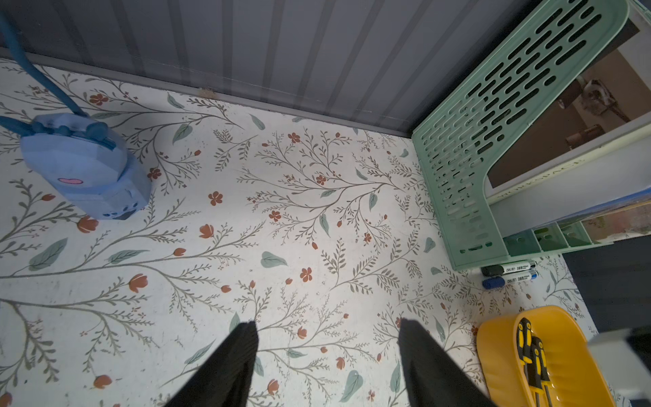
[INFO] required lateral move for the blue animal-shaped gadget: Left.
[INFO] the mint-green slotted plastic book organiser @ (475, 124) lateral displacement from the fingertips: 225mm right.
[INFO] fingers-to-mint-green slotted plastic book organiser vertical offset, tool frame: 32mm up.
